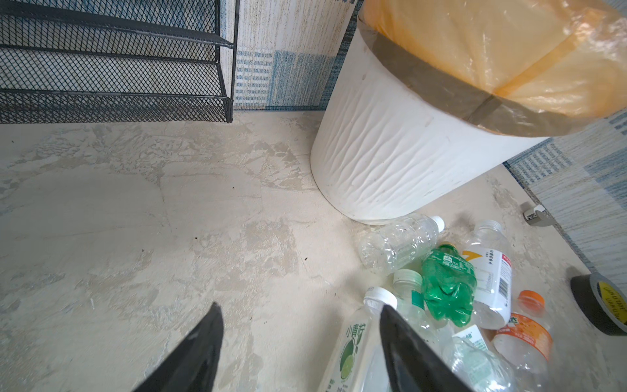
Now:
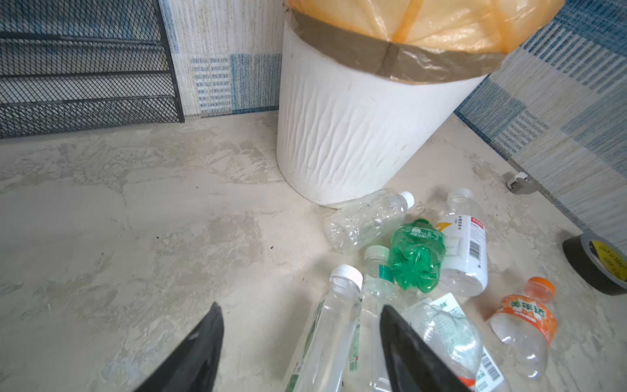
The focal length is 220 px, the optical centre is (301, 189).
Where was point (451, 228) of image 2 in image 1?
[481, 260]
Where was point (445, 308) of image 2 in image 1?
[470, 339]
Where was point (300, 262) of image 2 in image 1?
[332, 277]
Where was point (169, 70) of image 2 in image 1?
[215, 61]
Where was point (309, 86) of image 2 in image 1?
[379, 112]
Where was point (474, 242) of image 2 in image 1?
[503, 280]
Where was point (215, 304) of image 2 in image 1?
[252, 313]
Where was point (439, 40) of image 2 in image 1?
[544, 101]
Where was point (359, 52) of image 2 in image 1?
[451, 96]
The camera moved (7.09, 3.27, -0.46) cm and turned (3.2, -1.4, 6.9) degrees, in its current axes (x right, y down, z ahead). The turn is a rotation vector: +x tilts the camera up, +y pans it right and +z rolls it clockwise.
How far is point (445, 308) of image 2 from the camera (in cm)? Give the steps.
Same point in image 1: (470, 339)
Lens distortion: small, but non-square pixels can throw off triangulation
Depth by eye ≈ 28.7 cm
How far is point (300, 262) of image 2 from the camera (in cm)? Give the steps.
Same point in image 1: (332, 277)
Lens distortion: small
With the camera's turn undone = (332, 277) rotated by (-3.2, 1.4, -6.9) degrees = (350, 287)
Shift in x = 350 − 300 = 50 px
Pixels from centre = 350 − 301 = 49 px
Depth = (focal length × move right − pixels from centre × move ahead) ÷ shift = (220 × 7.09 − 49 × (-0.46)) ÷ 50 = (1559.8 − (-22.54)) ÷ 50 = 1582.34 ÷ 50 = 31.6 cm
